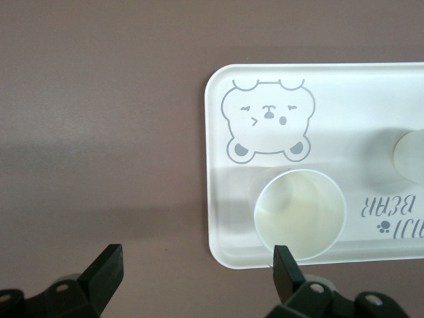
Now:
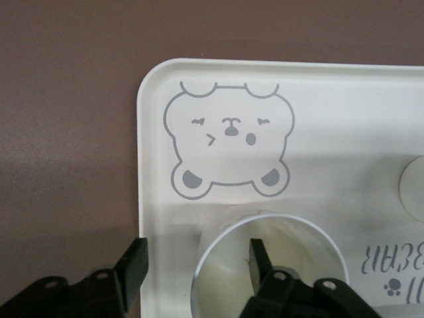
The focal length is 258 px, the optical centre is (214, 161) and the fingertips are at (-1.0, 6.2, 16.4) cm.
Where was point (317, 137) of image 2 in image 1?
[332, 118]
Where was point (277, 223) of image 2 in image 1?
[301, 180]
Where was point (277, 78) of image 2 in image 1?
[303, 75]
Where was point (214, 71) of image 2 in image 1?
[257, 71]
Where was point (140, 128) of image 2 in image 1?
[207, 115]
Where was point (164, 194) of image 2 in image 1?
[222, 160]
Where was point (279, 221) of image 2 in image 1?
[303, 178]
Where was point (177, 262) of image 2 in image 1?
[231, 206]
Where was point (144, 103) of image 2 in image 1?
[209, 97]
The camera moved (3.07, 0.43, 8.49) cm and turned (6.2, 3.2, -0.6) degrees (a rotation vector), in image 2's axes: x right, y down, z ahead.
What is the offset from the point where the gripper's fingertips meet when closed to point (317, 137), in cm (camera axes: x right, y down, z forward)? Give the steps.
In image 1: (332, 118)
Lens distortion: small
Corrected for the turn = (332, 118) rotated by (-6.2, -3.2, 0.6) degrees = (314, 148)
Shift in y = 148 - 137 = 11 px
Pixels from centre = 148 - 161 = -13 px
Depth = (focal length · move down - pixels from centre · move ahead) / shift = (258 · 0.43 - (-13) · 8.49) / 11 = (110.94 - (-110.37)) / 11 = 221.31 / 11 = 20.1 cm
Right of the camera = (x - centre x) · depth / focal length = (317 - 214) · 20.1 / 258 = 8.0 cm
Down from the camera = (y - centre y) · depth / focal length = (137 - 161) · 20.1 / 258 = -1.9 cm
Offset = (right, down, depth) - fingertips = (8.0, -1.9, 20.1) - (-1.0, 6.2, 16.4) = (9.0, -8.1, 3.7) cm
Between the fingers? no
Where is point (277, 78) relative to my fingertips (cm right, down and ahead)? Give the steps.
In image 1: (303, 75)
Lens distortion: small
Corrected for the turn = (303, 75) rotated by (-6.2, -3.2, 0.6) degrees = (286, 107)
Shift in y = 107 - 78 = 29 px
Pixels from centre = 107 - 161 = -54 px
Depth = (focal length · move down - pixels from centre · move ahead) / shift = (258 · 0.43 - (-54) · 8.49) / 29 = (110.94 - (-458.46)) / 29 = 569.4 / 29 = 19.6 cm
Right of the camera = (x - centre x) · depth / focal length = (277 - 214) · 19.6 / 258 = 4.8 cm
Down from the camera = (y - centre y) · depth / focal length = (78 - 161) · 19.6 / 258 = -6.3 cm
Offset = (right, down, depth) - fingertips = (4.8, -6.3, 19.6) - (-1.0, 6.2, 16.4) = (5.8, -12.5, 3.2) cm
Between the fingers? no
